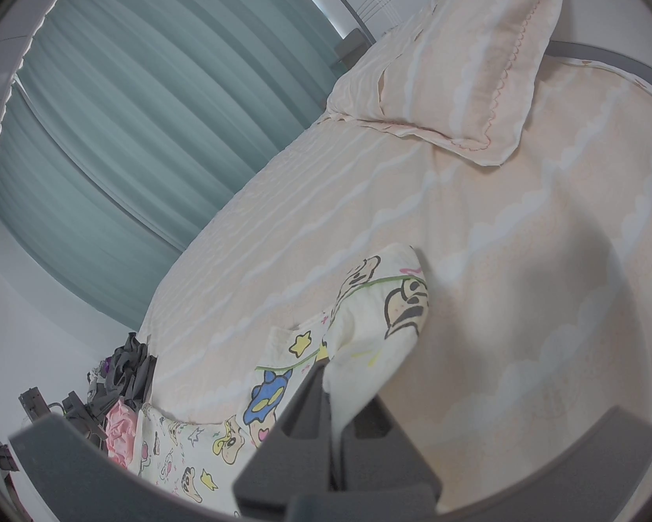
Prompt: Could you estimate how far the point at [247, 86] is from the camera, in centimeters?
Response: 86 cm.

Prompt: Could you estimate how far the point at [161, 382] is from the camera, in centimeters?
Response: 31 cm.

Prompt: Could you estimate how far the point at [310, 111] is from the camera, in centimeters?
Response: 104 cm.

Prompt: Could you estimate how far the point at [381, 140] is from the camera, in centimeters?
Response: 26 cm.

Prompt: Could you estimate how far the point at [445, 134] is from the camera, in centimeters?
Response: 18 cm.

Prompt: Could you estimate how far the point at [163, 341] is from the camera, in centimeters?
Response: 44 cm.

